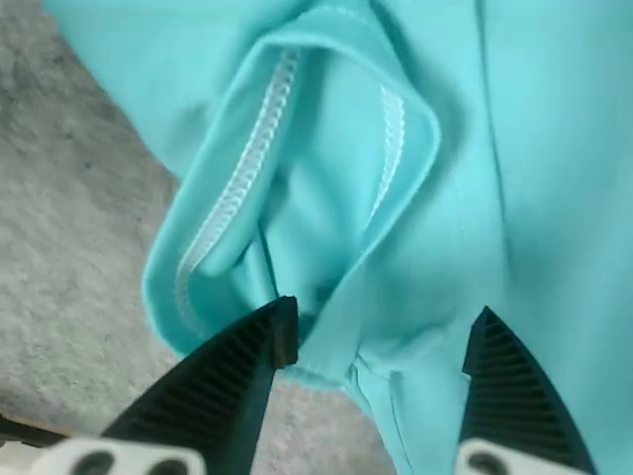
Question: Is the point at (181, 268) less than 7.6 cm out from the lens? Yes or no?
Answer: no

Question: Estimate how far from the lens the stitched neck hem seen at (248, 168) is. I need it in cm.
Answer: 12.2 cm

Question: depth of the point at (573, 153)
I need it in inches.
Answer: 4.7 in

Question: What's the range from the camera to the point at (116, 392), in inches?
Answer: 7.9 in

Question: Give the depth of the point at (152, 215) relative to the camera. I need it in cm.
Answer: 14.4 cm

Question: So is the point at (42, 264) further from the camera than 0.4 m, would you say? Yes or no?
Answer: no

